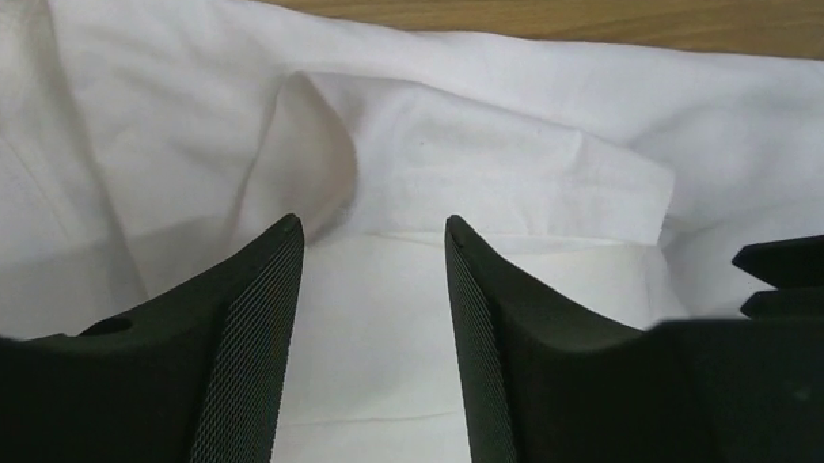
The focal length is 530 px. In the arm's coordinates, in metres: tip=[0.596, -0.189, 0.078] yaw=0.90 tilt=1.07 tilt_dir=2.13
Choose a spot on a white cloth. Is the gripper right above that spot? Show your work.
White cloth: at (143, 122)
Going straight down, the gripper lands at: (331, 224)
Offset right in the picture ~ -0.055 m
Offset up in the picture ~ 0.031 m
Picture right, in the arm's axes = (cos(yaw), sin(yaw)) = (cos(0.90), sin(0.90)) = (0.622, 0.783)
Picture up, in the arm's axes = (-sin(yaw), cos(yaw)) = (-0.783, 0.622)
Move = offset right * picture right + offset up * picture up = -0.055 * (0.622, 0.783) + 0.031 * (-0.783, 0.622) = (-0.058, -0.024) m
Target = tip + move = (0.596, -0.189) + (-0.058, -0.024) = (0.538, -0.213) m
Distance to move = sqrt((-0.058)**2 + (-0.024)**2) = 0.063 m
Lined up (within 0.02 m)? 0.063 >= 0.02, so no
